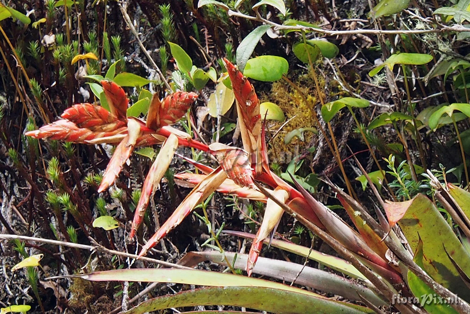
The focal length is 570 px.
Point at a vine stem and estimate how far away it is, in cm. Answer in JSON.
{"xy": [347, 32], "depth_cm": 64.5}
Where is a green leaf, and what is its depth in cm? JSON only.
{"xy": [307, 252], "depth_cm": 65.4}
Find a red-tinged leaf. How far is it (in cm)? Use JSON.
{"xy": [286, 273], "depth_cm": 64.2}
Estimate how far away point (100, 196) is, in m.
0.86
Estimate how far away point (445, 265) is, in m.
0.55
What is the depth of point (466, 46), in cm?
80.1
